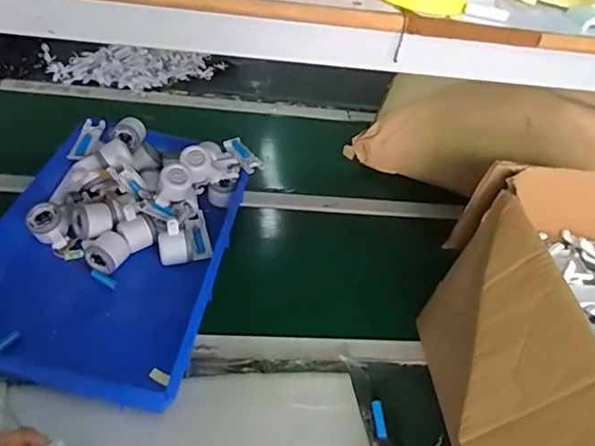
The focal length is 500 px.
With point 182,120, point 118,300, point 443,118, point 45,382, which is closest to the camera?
point 45,382

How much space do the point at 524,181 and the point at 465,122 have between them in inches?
13.05

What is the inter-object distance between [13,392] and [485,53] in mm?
726

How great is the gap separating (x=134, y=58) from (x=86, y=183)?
0.472m

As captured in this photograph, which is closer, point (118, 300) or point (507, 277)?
point (507, 277)

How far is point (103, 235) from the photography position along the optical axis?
835mm

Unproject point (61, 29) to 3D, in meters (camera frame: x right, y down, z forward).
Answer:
(-0.210, -0.173, 0.428)

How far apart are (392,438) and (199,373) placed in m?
0.295

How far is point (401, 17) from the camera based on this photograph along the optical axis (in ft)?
1.495

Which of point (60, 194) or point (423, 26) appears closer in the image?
point (423, 26)

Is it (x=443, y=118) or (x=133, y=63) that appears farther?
(x=133, y=63)

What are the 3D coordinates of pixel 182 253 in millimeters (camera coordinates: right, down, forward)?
(-198, 51, 857)

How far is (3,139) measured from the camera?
3.667 feet

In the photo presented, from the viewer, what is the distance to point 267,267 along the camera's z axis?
93.6 cm

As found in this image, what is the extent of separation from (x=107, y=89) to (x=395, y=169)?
0.710 m

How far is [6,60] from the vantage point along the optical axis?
1.189 meters

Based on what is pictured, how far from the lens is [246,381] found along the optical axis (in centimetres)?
75.6

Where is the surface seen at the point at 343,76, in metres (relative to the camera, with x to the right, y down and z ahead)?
(0.127, -0.412, 1.407)

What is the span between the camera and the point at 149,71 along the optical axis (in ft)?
4.039

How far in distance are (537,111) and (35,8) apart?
3.145 ft

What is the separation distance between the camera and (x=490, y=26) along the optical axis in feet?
1.583

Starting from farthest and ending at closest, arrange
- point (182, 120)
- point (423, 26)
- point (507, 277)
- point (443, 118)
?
point (182, 120) → point (443, 118) → point (507, 277) → point (423, 26)

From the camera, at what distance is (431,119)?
1047mm
